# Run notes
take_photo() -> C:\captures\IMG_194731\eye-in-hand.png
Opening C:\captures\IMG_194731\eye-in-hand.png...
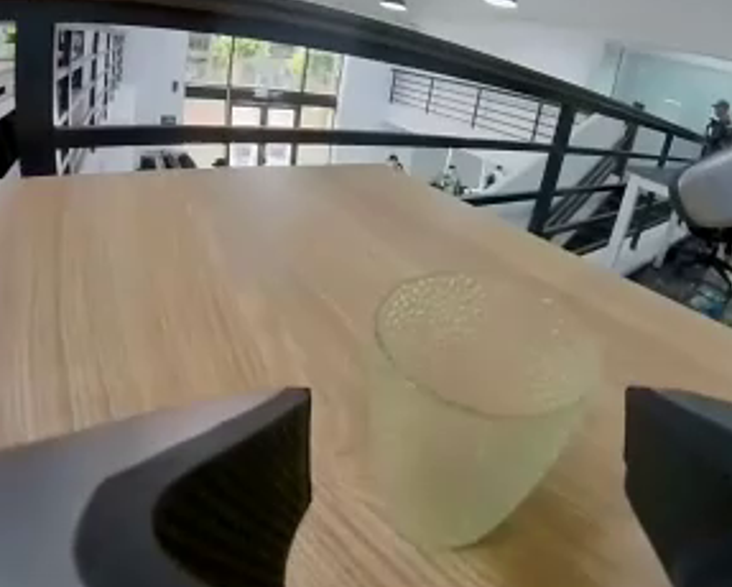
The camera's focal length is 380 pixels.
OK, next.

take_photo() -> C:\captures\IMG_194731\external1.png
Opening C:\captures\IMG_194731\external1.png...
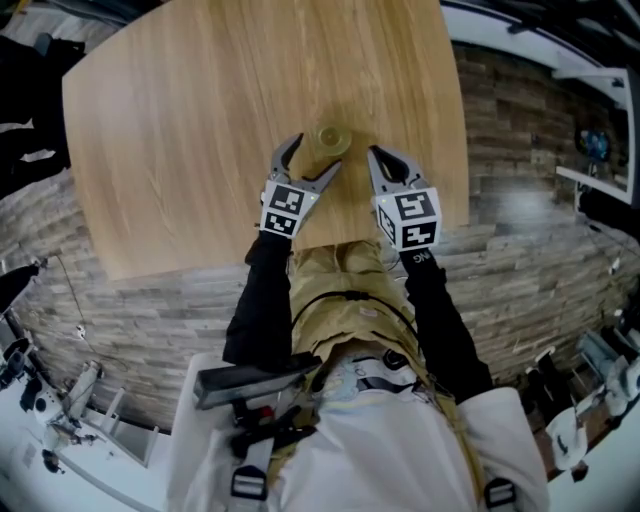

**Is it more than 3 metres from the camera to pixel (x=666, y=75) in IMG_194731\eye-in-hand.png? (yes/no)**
yes

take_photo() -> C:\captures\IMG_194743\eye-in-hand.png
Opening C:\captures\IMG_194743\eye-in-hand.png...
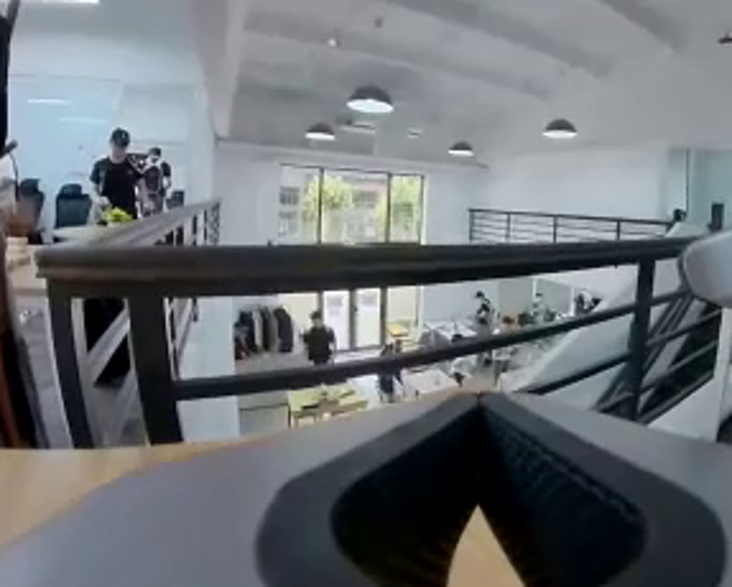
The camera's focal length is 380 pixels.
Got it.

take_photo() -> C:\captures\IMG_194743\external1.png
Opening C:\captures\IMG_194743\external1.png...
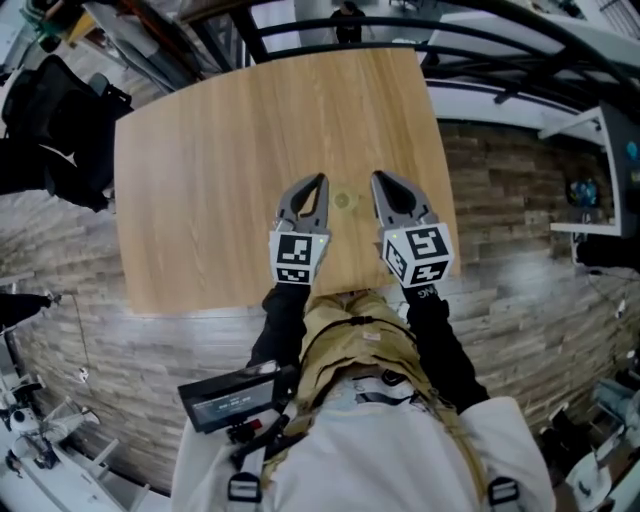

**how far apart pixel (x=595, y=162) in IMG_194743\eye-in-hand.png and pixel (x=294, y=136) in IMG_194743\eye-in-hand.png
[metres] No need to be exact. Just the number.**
5.0

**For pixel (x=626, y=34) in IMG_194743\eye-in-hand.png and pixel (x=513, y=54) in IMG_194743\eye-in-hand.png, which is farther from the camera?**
pixel (x=513, y=54) in IMG_194743\eye-in-hand.png

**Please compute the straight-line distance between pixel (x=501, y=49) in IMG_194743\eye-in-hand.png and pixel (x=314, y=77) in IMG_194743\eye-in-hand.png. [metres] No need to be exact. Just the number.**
3.0

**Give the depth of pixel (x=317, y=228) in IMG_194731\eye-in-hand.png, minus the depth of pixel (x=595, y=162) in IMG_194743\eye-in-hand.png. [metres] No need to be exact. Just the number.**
-4.8

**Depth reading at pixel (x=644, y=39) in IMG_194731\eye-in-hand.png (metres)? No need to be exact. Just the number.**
3.6

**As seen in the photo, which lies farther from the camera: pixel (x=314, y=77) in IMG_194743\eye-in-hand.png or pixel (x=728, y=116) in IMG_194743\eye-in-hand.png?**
pixel (x=314, y=77) in IMG_194743\eye-in-hand.png

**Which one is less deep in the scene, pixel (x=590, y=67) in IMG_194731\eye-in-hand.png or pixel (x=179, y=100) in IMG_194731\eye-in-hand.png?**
pixel (x=590, y=67) in IMG_194731\eye-in-hand.png

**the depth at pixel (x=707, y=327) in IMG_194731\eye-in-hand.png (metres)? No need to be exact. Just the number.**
0.3

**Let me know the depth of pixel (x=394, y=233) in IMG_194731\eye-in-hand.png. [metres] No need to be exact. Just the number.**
0.4

